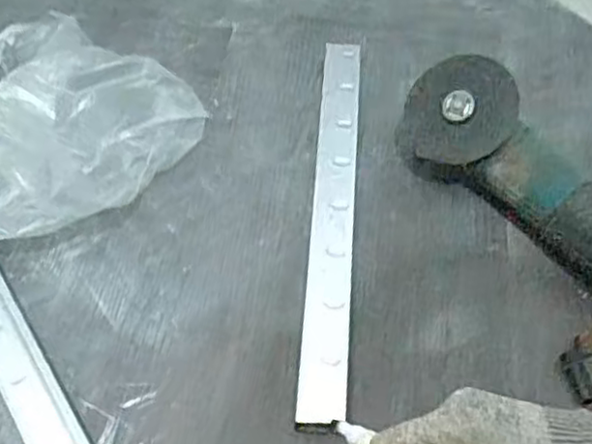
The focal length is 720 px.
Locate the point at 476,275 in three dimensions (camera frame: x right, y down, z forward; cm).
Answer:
(16.0, 4.7, 62.6)

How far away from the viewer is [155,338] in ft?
1.988

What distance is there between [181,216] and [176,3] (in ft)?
1.124

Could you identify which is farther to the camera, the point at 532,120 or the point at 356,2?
the point at 356,2

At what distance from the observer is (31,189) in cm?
60.9

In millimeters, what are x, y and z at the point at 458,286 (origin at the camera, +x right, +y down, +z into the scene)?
(142, 57, 619)

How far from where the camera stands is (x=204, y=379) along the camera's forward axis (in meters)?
0.581

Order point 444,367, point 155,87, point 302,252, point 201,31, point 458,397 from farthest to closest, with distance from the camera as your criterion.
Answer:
point 201,31
point 155,87
point 302,252
point 444,367
point 458,397

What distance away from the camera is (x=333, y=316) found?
1.908 ft

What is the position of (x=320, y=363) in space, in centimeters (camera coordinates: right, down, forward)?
(2.0, 11.2, 56.4)

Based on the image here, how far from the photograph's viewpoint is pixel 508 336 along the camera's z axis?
59.4cm

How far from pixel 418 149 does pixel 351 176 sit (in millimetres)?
68

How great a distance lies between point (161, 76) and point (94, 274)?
20.5cm

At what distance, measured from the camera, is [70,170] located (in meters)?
0.641

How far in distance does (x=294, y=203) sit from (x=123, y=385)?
0.222m

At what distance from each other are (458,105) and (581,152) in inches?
6.56

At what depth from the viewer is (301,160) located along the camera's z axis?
0.706 metres

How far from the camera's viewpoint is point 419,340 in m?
0.586

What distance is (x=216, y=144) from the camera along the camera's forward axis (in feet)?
2.401

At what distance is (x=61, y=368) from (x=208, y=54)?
38.6 cm

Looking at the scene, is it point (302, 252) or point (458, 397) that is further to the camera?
point (302, 252)

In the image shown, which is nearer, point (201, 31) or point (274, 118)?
point (274, 118)

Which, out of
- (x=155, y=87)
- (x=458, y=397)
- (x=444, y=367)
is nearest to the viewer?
(x=458, y=397)
